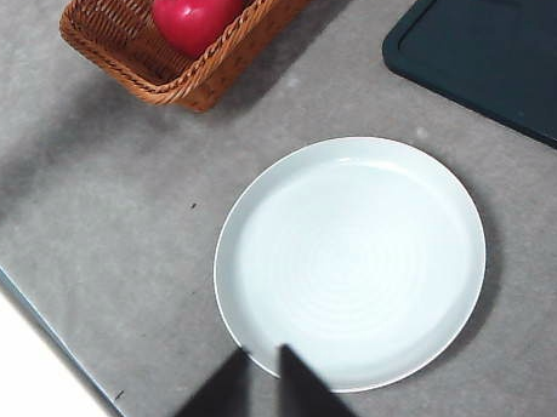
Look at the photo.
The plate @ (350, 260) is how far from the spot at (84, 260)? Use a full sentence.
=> Measured point to point, the spot at (84, 260) and the plate @ (350, 260) are 231 mm apart.
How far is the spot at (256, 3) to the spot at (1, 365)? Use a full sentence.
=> distance from the spot at (256, 3) to the spot at (1, 365) is roughly 361 mm
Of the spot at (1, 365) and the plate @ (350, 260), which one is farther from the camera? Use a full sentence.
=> Of the two, the plate @ (350, 260) and the spot at (1, 365), the farther is the spot at (1, 365).
